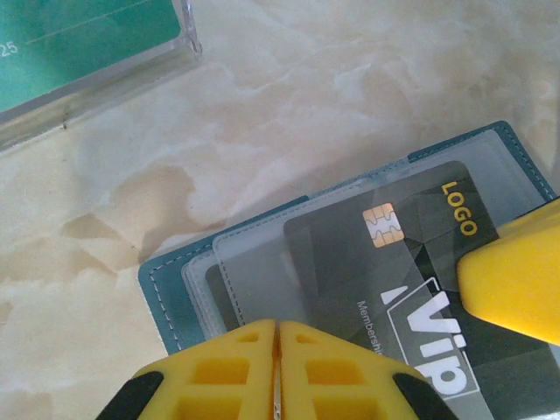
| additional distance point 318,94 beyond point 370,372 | 7cm |
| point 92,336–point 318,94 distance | 11cm |
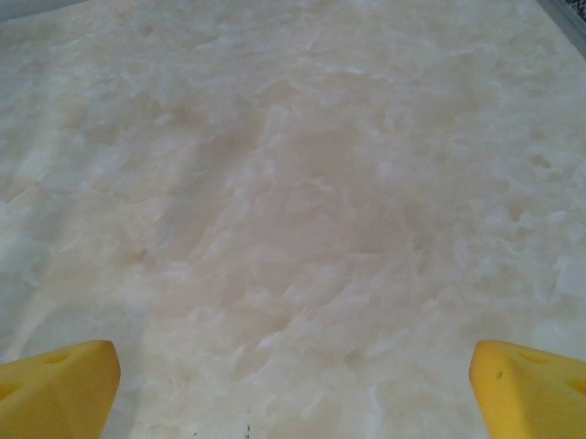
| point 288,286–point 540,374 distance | 18cm |
